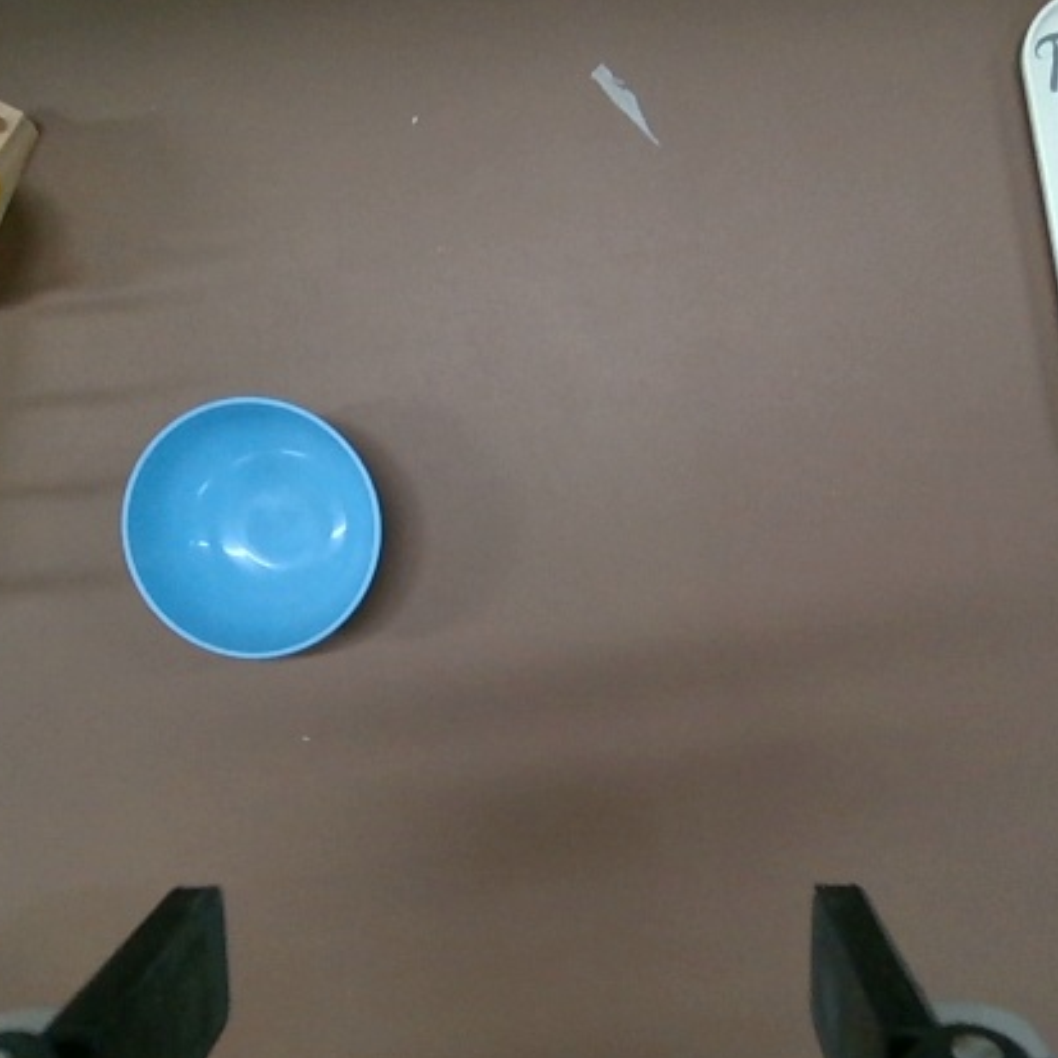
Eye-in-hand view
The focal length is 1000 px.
Not the length, the width: how wide is the blue bowl at (249, 508)? Give it in m. Digits only. Answer: 0.13
